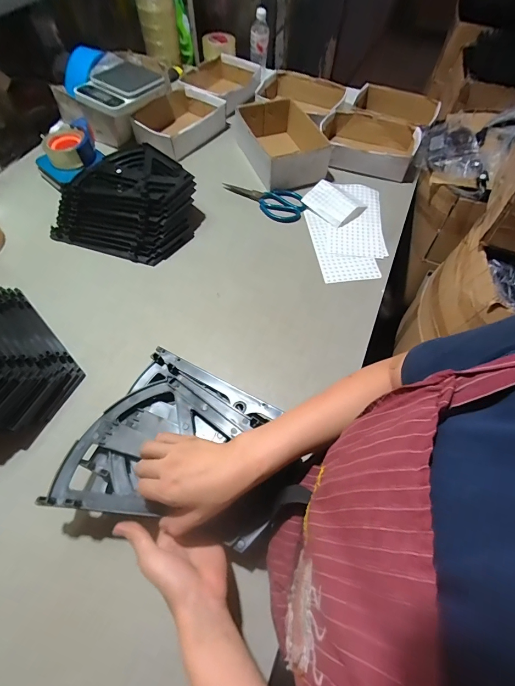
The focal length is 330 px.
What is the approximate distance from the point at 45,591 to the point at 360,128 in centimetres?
121.0

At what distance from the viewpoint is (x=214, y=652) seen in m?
0.31

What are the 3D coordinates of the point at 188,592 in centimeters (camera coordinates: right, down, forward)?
(-7.1, 25.7, 33.6)

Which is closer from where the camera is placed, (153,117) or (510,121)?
(510,121)

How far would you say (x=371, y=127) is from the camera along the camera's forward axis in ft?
3.06

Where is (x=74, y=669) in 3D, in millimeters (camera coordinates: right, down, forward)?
(-211, 377, 378)

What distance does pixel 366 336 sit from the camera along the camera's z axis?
629 millimetres

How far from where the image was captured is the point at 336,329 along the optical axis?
0.65 meters

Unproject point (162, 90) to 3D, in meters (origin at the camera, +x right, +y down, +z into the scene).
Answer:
(-0.274, -0.726, 0.942)

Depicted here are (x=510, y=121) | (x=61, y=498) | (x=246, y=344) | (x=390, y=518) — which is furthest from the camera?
(x=510, y=121)

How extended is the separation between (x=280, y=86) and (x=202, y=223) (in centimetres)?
72.2

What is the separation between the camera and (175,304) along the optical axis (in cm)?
64.6

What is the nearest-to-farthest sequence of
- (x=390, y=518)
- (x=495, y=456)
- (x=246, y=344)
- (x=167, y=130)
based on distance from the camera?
(x=495, y=456)
(x=390, y=518)
(x=246, y=344)
(x=167, y=130)

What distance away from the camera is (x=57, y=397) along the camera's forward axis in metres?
0.54

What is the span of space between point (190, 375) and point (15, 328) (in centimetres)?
33.3

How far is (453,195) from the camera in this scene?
2.435 feet

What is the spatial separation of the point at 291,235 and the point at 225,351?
13.16 inches

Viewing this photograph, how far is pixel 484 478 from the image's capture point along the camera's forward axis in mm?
170

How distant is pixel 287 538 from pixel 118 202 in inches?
27.77

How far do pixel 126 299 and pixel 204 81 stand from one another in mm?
953

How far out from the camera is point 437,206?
82.2 cm

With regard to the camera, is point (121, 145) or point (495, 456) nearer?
point (495, 456)

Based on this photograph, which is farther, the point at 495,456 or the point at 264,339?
the point at 264,339
